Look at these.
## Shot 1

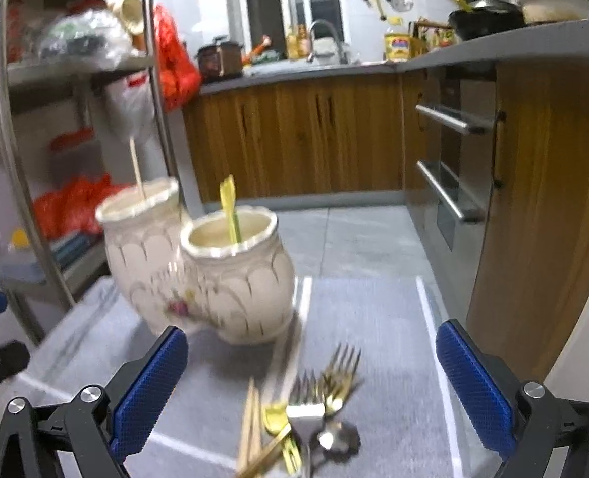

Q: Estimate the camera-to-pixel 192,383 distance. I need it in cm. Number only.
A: 22.7
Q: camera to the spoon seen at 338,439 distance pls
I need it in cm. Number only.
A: 16.0
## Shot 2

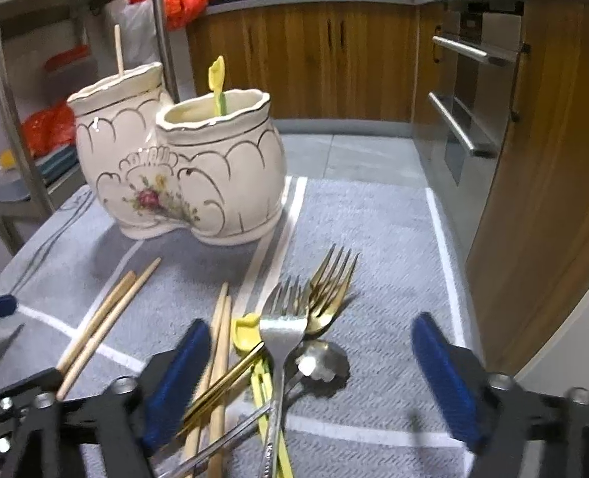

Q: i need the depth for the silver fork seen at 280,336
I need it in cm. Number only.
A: 14.5
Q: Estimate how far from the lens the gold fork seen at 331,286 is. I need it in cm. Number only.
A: 18.7
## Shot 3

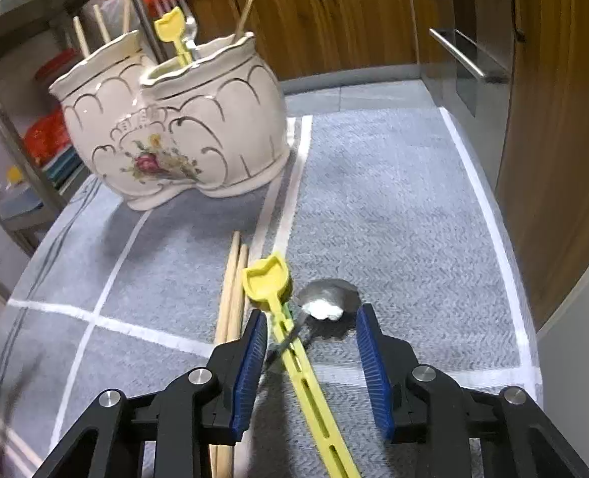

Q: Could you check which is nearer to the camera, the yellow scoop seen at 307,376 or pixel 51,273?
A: yellow scoop seen at 307,376
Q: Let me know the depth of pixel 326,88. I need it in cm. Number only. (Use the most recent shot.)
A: 153.4
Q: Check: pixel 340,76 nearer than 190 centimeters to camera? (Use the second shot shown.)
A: Yep.
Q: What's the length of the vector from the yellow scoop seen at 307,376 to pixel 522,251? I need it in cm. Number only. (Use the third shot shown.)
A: 59.3
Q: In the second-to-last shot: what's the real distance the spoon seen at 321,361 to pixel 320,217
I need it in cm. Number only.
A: 13.0
